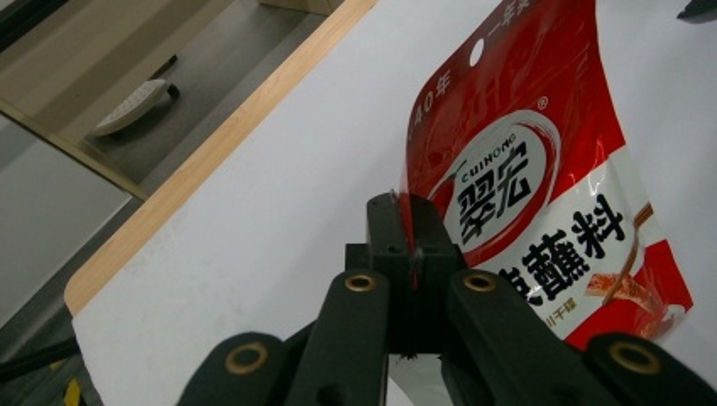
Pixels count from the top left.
farther from camera: the point at (232, 371) than the point at (76, 381)? (yes/no) Answer: no
Quick one: the point at (430, 323) or the point at (97, 308), which is farther out from the camera? Answer: point at (97, 308)
Please estimate how far the point at (97, 308) lies from the point at (103, 49). Use inches. Just the number. Answer: 43.1
From where the camera is, is the point at (103, 49) the more distant one compared to the point at (151, 110)? (yes/no) Answer: no
